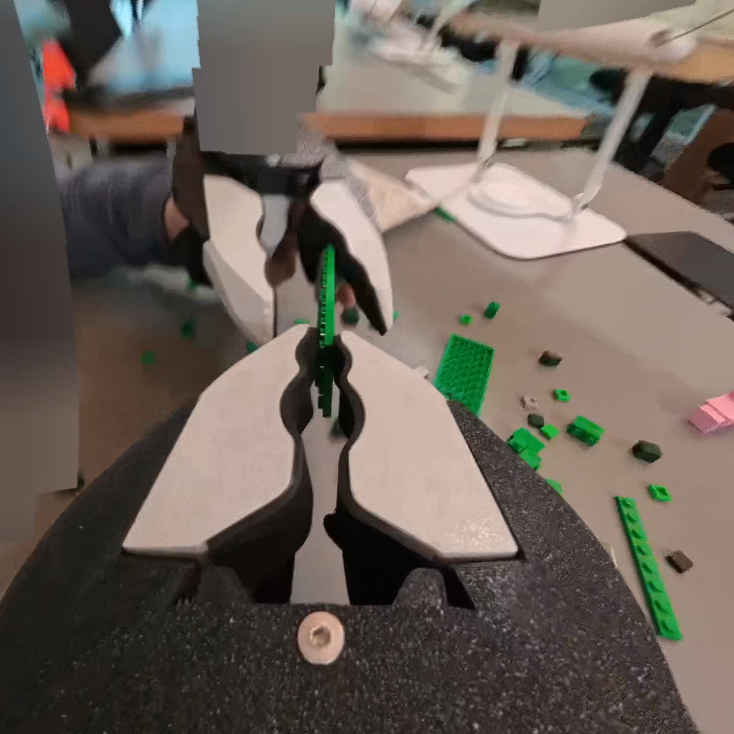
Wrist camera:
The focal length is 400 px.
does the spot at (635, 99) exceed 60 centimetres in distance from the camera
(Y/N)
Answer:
N
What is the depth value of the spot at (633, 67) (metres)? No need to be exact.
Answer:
approx. 0.34 metres
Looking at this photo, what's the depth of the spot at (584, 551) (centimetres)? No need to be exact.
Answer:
approx. 7 centimetres
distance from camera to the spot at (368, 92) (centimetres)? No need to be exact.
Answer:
approx. 64 centimetres
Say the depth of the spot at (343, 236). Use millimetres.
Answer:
approx. 198 millimetres
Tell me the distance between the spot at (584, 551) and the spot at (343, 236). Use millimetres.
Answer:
approx. 168 millimetres
